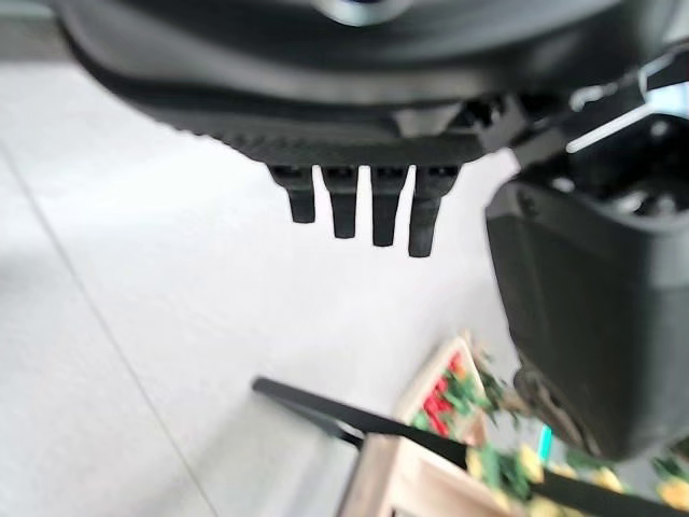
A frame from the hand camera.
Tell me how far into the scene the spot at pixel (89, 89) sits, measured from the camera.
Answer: The spot at pixel (89, 89) lies at roughly 0.493 m from the camera.
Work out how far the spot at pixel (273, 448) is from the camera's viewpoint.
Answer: The spot at pixel (273, 448) appears at a camera distance of 0.701 m.
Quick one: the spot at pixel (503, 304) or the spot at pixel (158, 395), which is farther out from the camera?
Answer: As for the spot at pixel (158, 395) and the spot at pixel (503, 304), the farther away is the spot at pixel (158, 395).
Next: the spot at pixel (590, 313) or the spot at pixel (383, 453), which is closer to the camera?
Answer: Of the two, the spot at pixel (590, 313) and the spot at pixel (383, 453), the one nearest the camera is the spot at pixel (590, 313).
